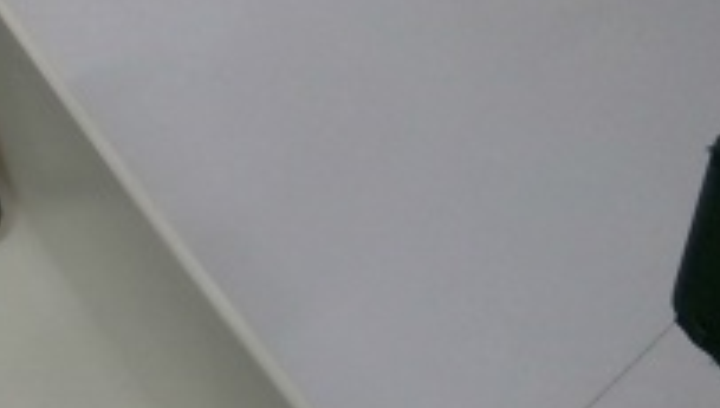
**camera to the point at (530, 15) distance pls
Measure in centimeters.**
36.7 cm

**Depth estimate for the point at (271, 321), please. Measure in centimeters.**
25.0 cm

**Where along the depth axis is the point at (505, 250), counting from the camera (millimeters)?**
288 mm

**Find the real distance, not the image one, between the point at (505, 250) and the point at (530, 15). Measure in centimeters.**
13.1 cm

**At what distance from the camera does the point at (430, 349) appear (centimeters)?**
25.8 cm

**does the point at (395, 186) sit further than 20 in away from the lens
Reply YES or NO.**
NO

